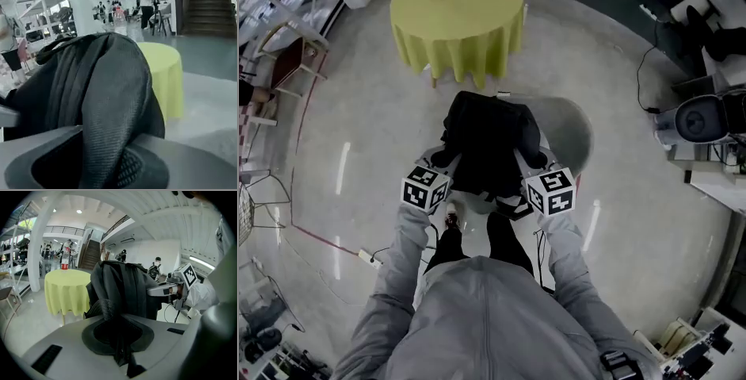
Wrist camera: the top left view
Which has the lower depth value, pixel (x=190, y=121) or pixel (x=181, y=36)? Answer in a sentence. The closer one is pixel (x=190, y=121).
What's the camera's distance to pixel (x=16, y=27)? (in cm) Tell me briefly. Roughly 144.5 centimetres from the viewpoint.
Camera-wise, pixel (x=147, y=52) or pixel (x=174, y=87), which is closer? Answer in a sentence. Pixel (x=174, y=87) is nearer the lens.
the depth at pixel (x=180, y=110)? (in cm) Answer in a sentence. It's about 86.2 centimetres away.
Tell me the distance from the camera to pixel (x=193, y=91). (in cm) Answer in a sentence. I'd say 117.8 centimetres.
